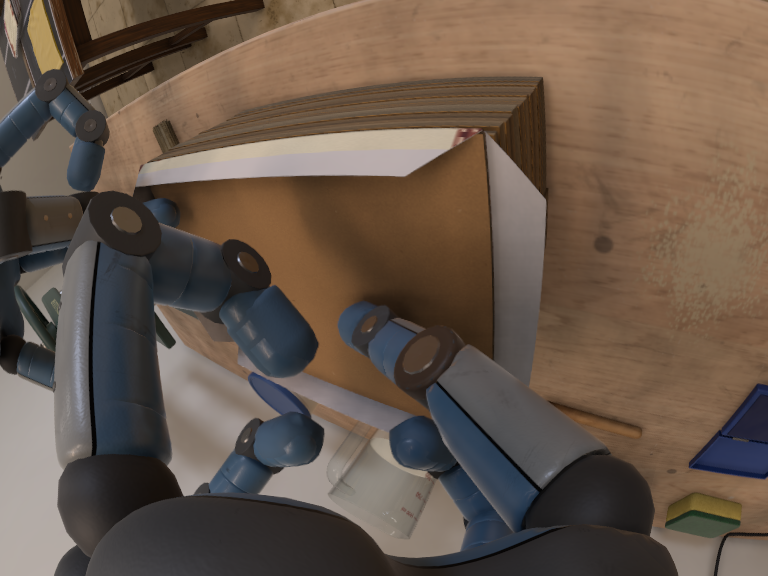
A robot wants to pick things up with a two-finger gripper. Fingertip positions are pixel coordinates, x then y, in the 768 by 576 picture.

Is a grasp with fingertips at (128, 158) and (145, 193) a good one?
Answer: No

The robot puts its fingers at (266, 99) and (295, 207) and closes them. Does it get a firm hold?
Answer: Yes

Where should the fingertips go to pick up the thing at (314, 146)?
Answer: [[218, 131], [241, 190]]

